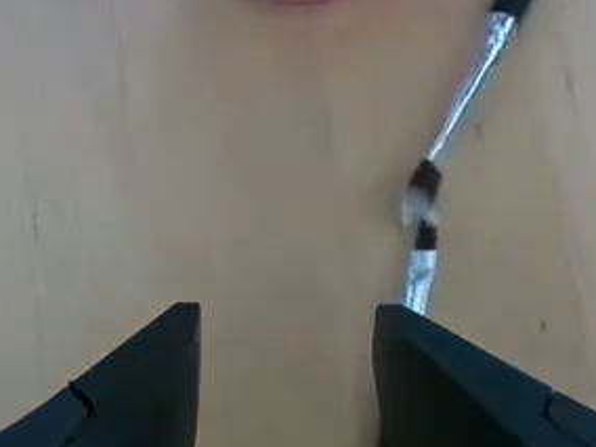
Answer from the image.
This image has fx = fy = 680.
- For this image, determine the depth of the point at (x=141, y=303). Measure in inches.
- The depth is 5.9 inches.
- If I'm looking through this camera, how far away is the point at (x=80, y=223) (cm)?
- The camera is 15.3 centimeters from the point at (x=80, y=223).
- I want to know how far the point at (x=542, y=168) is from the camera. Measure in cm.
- Approximately 16.4 centimeters.
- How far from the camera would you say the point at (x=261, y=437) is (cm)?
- That's 14.8 centimeters.
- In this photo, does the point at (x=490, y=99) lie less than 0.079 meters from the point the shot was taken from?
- No.
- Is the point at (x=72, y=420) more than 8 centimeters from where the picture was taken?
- No.
